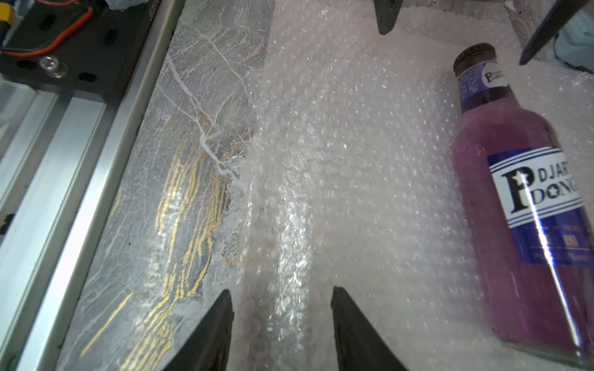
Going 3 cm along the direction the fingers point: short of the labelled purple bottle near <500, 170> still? yes
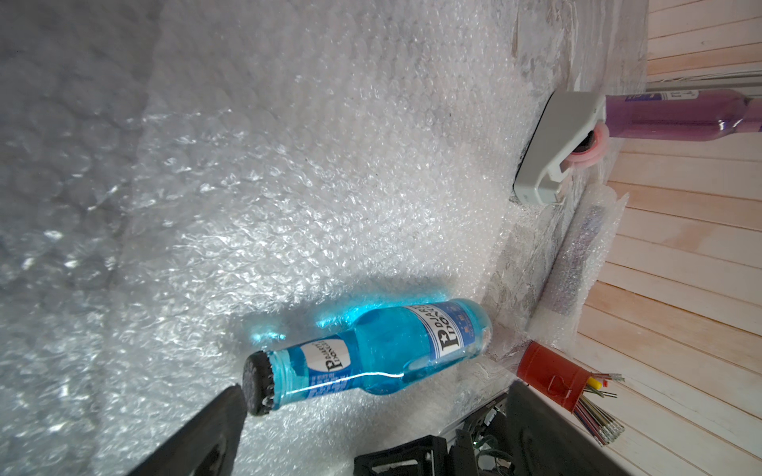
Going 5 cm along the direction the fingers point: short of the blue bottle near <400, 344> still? yes
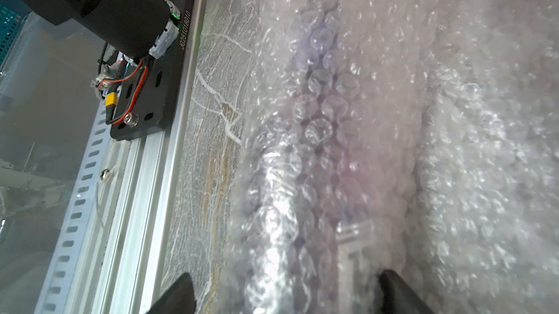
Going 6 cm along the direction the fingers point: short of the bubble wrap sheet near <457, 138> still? no
